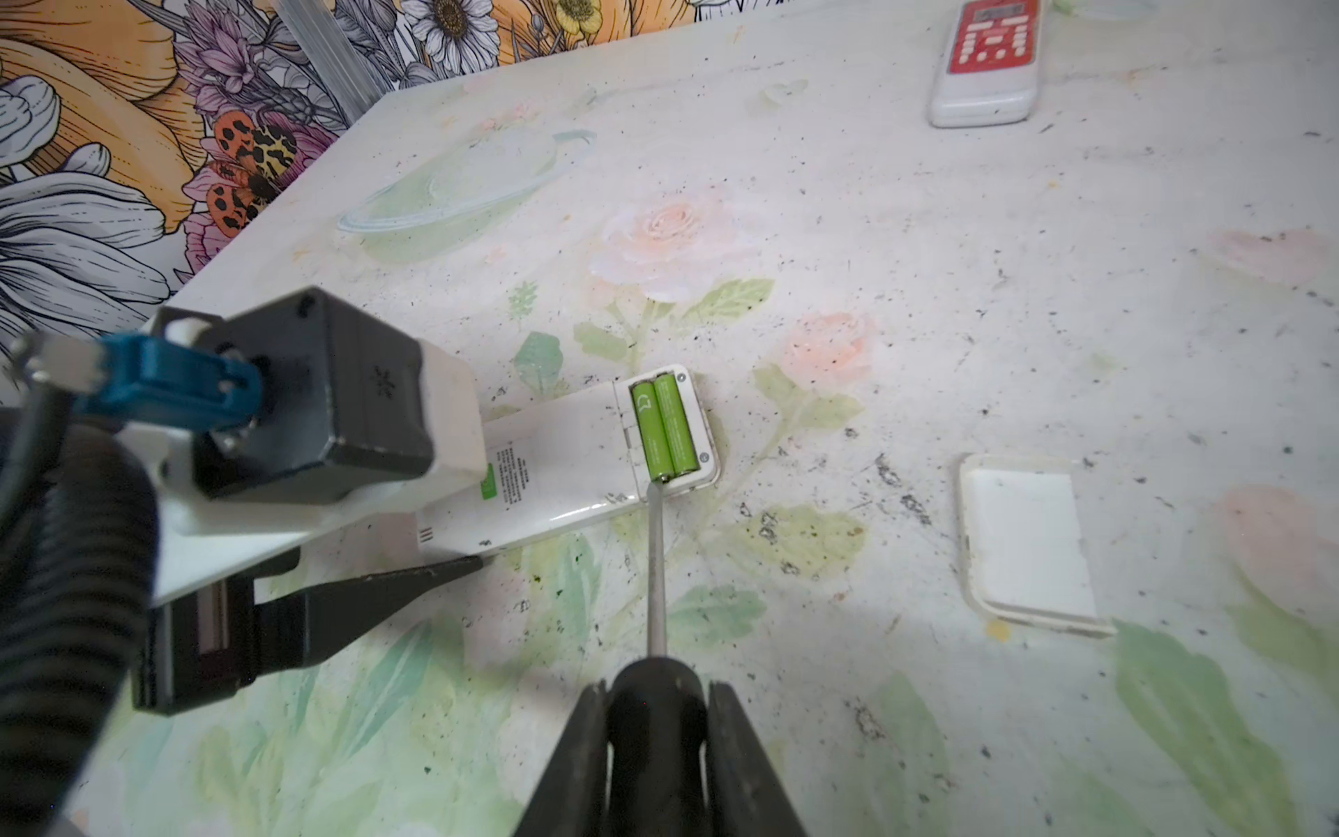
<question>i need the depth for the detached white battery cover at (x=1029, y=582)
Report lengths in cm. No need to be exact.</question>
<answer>15 cm from the camera.</answer>
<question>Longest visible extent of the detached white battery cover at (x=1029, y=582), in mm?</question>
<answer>It's about 57 mm long.</answer>
